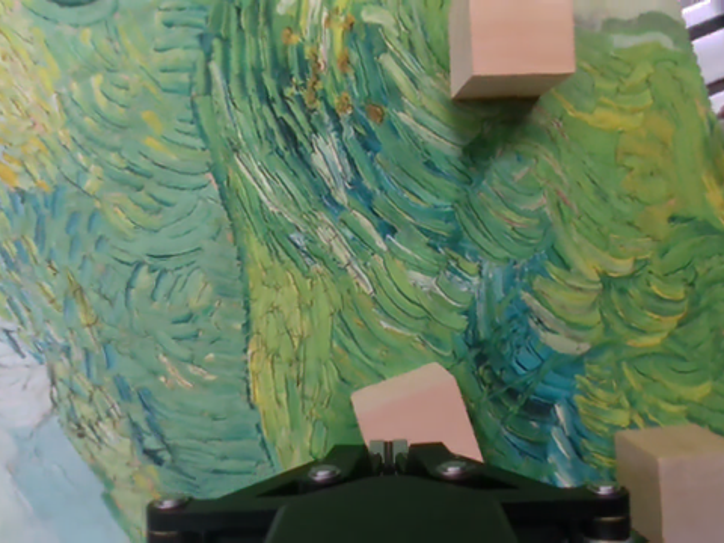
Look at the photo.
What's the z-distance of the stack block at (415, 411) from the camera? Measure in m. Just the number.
0.383

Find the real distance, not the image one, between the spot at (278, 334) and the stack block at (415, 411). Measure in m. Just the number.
0.103

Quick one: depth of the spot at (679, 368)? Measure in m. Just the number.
0.452

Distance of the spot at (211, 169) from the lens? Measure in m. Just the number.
0.425

